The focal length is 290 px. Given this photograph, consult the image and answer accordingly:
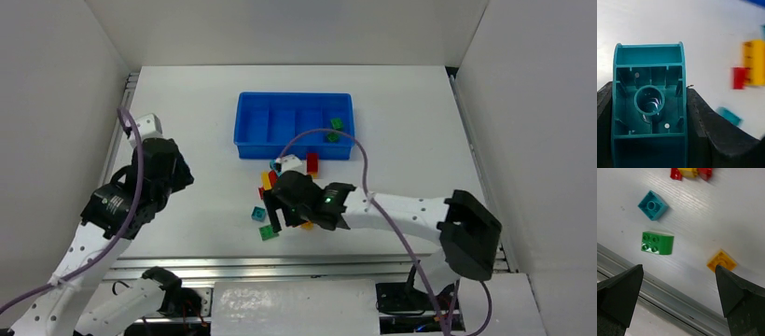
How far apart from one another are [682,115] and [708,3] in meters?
0.32

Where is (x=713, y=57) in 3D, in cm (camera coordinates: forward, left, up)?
(41.7, -4.6, 4.0)

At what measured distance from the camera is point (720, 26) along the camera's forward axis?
42.0 cm

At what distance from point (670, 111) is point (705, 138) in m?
0.06

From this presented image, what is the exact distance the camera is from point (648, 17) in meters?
0.39

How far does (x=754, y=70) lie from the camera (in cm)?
40.1

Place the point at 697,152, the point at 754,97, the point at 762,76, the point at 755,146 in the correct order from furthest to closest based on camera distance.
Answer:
the point at 754,97 → the point at 762,76 → the point at 697,152 → the point at 755,146

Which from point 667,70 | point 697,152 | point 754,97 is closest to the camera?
point 697,152

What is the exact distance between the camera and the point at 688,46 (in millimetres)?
406

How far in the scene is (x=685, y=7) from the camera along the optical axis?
40.6cm

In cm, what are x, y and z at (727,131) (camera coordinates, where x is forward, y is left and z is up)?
(9.0, -1.4, -1.4)

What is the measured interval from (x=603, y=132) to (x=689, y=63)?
0.31 metres

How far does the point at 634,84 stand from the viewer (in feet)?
0.47

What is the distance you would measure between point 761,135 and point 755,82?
8.6 cm

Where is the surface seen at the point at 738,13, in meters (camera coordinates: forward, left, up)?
(0.428, -0.086, 0.106)

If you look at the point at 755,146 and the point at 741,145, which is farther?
the point at 741,145

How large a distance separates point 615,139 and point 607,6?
296 mm

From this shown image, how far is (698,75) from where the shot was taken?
1.346 ft

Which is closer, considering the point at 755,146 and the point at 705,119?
the point at 755,146

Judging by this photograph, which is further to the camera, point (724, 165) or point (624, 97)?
point (624, 97)

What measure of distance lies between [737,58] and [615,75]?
0.32 metres

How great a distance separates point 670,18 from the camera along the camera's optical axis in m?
0.40

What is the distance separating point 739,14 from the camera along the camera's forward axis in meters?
0.43
